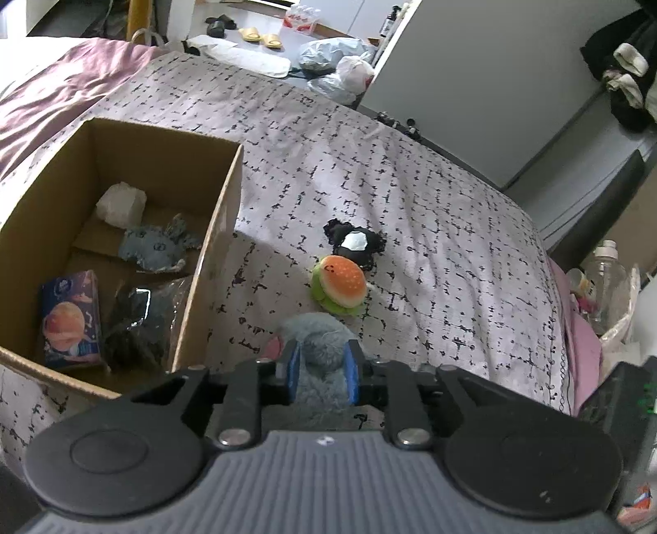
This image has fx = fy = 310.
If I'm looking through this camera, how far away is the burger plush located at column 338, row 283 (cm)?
25.8 centimetres
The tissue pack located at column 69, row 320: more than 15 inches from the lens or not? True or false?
False
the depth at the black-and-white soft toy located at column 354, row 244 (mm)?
306 millimetres
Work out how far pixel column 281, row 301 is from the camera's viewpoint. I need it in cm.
26.0 centimetres
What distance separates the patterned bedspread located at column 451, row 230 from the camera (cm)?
41.8 centimetres
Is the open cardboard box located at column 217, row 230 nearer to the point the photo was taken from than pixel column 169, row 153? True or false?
True
